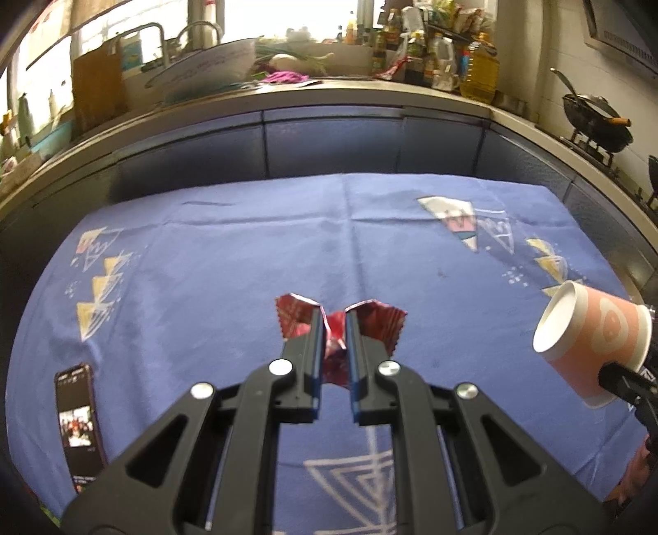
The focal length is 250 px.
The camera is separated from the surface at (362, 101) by 550 millimeters.
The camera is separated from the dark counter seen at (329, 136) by 591 millimeters.
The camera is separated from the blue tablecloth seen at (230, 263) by 265 millimeters.
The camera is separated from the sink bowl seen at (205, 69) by 423 millimeters.
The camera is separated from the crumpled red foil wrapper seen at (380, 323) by 122 millimeters.
